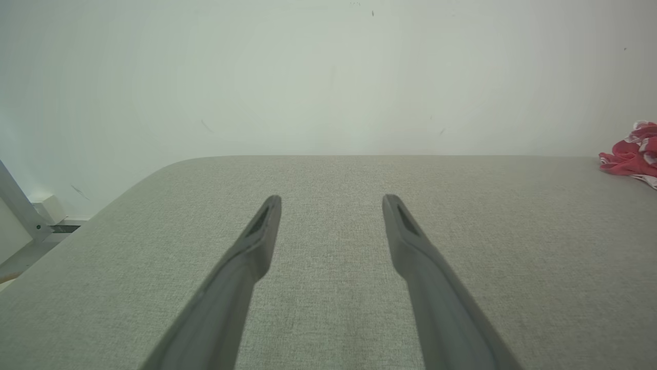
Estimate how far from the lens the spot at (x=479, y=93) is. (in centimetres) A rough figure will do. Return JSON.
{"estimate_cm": 57}
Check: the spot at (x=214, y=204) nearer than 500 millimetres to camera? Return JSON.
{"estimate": true}
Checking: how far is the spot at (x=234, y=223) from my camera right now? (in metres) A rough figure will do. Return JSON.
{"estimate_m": 0.29}
